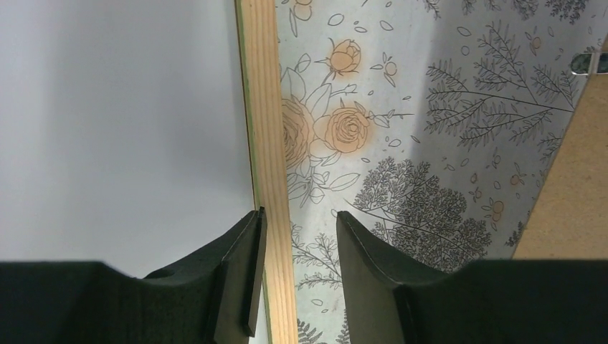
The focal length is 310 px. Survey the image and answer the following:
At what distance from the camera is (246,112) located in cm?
15.6

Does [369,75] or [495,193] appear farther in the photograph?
[495,193]

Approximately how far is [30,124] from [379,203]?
181mm

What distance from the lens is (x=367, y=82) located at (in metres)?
0.17

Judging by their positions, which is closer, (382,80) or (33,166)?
(33,166)

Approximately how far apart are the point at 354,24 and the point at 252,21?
0.189ft

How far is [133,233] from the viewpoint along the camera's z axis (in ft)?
0.50

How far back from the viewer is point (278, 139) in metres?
0.15

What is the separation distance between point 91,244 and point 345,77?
155 mm

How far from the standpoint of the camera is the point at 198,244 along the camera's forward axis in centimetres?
16.4

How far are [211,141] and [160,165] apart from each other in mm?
27

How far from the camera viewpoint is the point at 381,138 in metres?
0.19

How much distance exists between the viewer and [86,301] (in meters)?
0.03

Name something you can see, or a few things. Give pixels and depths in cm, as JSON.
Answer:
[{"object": "white sheet", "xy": [121, 122], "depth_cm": 14.0}]

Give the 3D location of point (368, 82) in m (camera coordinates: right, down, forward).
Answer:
(0.036, -0.053, 0.175)

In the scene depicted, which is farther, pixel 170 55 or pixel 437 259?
pixel 437 259

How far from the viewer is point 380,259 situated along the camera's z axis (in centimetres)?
8.4

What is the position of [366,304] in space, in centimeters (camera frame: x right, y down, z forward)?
(1.5, 3.3, 7.7)
